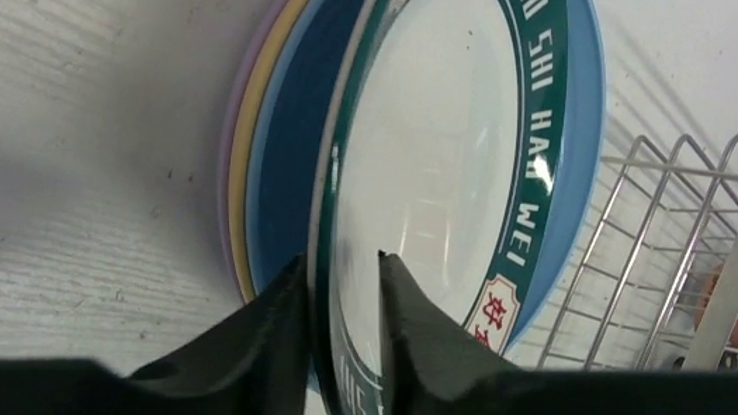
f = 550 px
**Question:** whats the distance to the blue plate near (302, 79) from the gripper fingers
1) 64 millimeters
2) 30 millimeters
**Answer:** 1) 64 millimeters

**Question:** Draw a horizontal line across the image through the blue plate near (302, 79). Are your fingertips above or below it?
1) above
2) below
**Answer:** 2) below

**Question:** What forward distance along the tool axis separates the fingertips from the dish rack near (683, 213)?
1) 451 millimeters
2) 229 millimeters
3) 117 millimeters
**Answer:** 2) 229 millimeters

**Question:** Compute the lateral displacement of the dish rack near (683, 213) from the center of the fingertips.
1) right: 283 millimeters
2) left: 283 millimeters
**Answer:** 1) right: 283 millimeters

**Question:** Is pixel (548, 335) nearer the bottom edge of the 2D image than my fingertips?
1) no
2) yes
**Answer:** 2) yes

